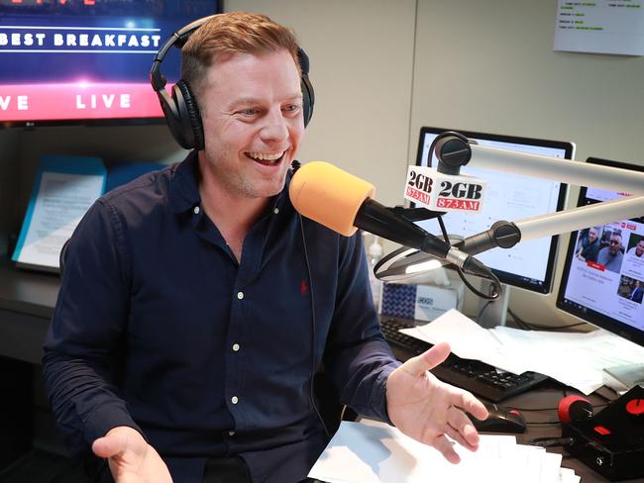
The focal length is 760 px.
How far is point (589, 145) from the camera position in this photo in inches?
79.4

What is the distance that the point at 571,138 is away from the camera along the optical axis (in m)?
2.03

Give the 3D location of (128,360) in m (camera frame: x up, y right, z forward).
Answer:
(-0.24, -0.39, 1.50)

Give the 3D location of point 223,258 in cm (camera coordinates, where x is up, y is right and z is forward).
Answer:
(-3, -19, 148)

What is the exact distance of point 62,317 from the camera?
1.42 meters

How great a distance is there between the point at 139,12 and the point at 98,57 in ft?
0.61

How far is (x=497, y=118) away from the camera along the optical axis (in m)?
2.11

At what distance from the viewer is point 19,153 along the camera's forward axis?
8.52 ft

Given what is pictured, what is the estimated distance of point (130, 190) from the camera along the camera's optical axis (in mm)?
1515

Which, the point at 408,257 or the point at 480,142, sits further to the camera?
the point at 480,142

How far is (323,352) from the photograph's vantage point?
1.64 metres

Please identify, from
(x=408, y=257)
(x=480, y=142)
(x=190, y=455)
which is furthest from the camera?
(x=480, y=142)

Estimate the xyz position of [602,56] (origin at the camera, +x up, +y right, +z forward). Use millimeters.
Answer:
(479, 727, 1957)

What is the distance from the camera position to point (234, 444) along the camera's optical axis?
1.46 meters

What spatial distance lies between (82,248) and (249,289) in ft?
1.07

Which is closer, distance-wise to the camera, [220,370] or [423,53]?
[220,370]

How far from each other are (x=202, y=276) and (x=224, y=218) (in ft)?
0.45

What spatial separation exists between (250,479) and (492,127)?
1200 millimetres

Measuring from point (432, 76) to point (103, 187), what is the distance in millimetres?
1055

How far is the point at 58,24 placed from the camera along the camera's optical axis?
2094mm

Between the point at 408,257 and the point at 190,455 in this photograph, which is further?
the point at 190,455

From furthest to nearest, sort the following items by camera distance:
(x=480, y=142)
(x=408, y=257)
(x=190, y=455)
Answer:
(x=480, y=142)
(x=190, y=455)
(x=408, y=257)

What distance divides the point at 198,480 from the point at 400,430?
1.28 ft
